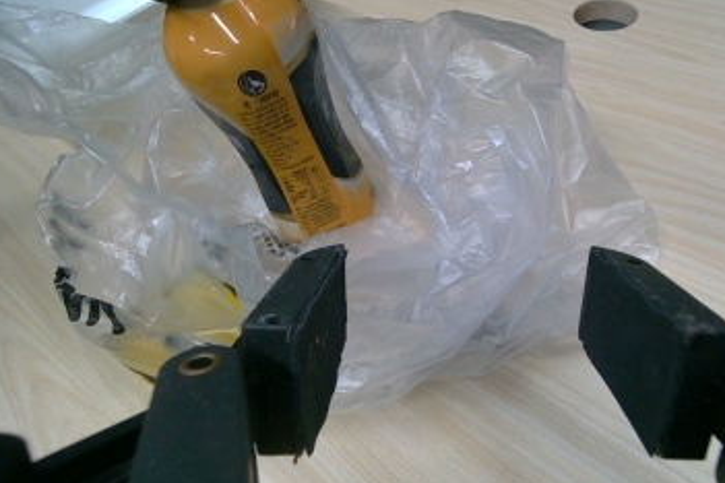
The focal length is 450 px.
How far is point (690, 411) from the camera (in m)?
0.07
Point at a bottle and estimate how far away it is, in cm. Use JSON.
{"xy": [240, 42], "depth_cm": 16.2}
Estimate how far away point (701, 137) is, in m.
0.27
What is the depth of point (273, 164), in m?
0.20
